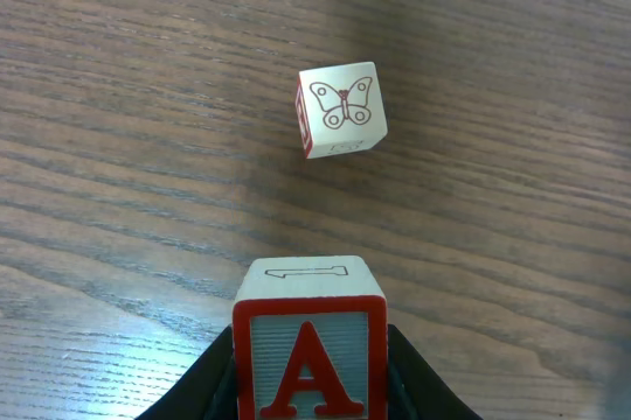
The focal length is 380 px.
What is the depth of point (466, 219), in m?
0.181
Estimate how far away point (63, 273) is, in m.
0.160
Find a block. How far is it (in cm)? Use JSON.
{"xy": [310, 305], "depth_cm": 7.3}
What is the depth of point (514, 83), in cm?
18.8
